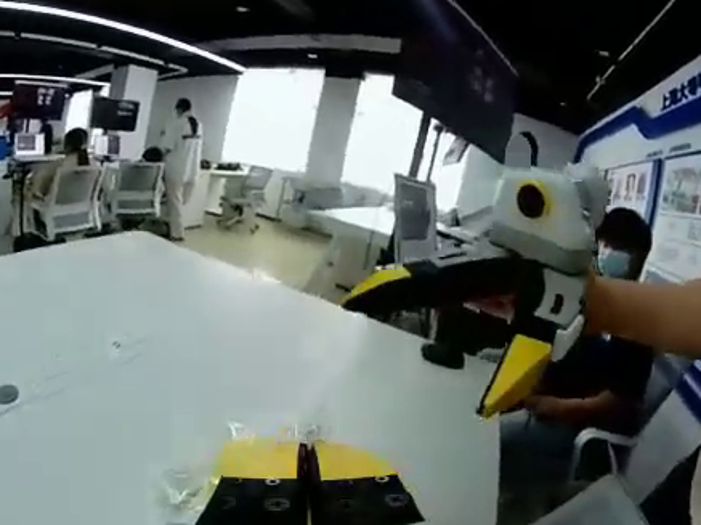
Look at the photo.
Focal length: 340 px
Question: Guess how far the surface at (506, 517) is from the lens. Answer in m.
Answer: 0.920 meters

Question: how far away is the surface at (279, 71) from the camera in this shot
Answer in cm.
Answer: 499.0 centimeters

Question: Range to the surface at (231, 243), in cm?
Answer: 382.9 centimeters

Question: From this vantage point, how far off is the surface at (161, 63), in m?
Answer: 4.858 meters

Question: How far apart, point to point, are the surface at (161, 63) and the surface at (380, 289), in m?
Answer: 6.954 meters

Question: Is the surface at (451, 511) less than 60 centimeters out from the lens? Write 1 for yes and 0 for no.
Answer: 1

